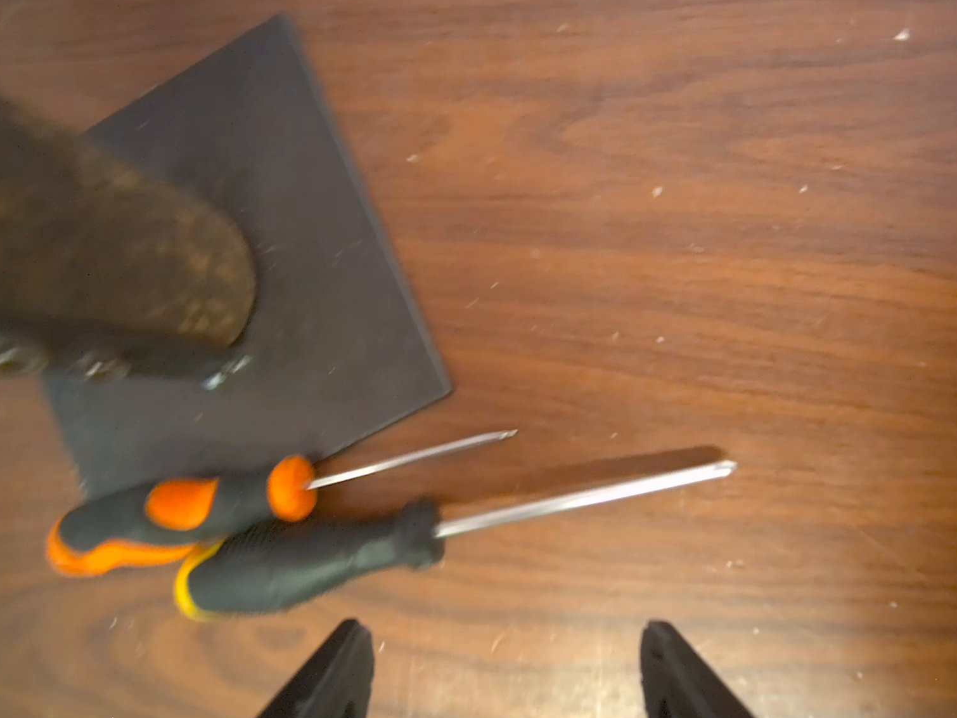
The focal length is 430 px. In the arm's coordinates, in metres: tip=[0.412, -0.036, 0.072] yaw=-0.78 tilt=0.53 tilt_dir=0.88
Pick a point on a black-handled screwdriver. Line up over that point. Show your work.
Black-handled screwdriver: at (277, 564)
Where the gripper would land: (508, 546)
Offset right in the picture ≈ -0.074 m
Offset up in the picture ≈ -0.001 m
Picture right, in the arm's axes = (cos(yaw), sin(yaw)) = (cos(-0.78), sin(-0.78)) = (0.711, -0.703)
Picture up, in the arm's axes = (-sin(yaw), cos(yaw)) = (0.703, 0.711)
Move = offset right * picture right + offset up * picture up = -0.074 * (0.711, -0.703) + (-0.001) * (0.703, 0.711) = (-0.053, 0.051) m
New position = tip + move = (0.412, -0.036) + (-0.053, 0.051) = (0.359, 0.015) m
Distance to move = sqrt((-0.053)^2 + 0.051^2) = 0.074 m
Already lined up (within 0.02 m)? 0.074 >= 0.02, so no
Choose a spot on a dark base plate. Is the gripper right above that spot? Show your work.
Dark base plate: at (231, 130)
Where the gripper would land: (508, 546)
Offset right in the picture ≈ -0.102 m
Offset up in the picture ≈ 0.143 m
Picture right, in the arm's axes = (cos(yaw), sin(yaw)) = (cos(-0.78), sin(-0.78)) = (0.711, -0.703)
Picture up, in the arm's axes = (-sin(yaw), cos(yaw)) = (0.703, 0.711)
Move = offset right * picture right + offset up * picture up = -0.102 * (0.711, -0.703) + 0.143 * (0.703, 0.711) = (0.028, 0.173) m
New position = tip + move = (0.412, -0.036) + (0.028, 0.173) = (0.440, 0.137) m
Distance to move = sqrt(0.028^2 + 0.173^2) = 0.175 m
Lined up (within 0.02 m)? 0.175 >= 0.02, so no
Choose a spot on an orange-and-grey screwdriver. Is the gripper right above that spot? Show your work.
Orange-and-grey screwdriver: at (146, 524)
Where the gripper would land: (508, 546)
Offset right in the picture ≈ -0.114 m
Offset up in the picture ≈ 0.012 m
Picture right, in the arm's axes = (cos(yaw), sin(yaw)) = (cos(-0.78), sin(-0.78)) = (0.711, -0.703)
Picture up, in the arm's axes = (-sin(yaw), cos(yaw)) = (0.703, 0.711)
Move = offset right * picture right + offset up * picture up = -0.114 * (0.711, -0.703) + 0.012 * (0.703, 0.711) = (-0.073, 0.089) m
New position = tip + move = (0.412, -0.036) + (-0.073, 0.089) = (0.339, 0.053) m
Distance to move = sqrt((-0.073)^2 + 0.089^2) = 0.115 m
Lined up (within 0.02 m)? 0.115 >= 0.02, so no
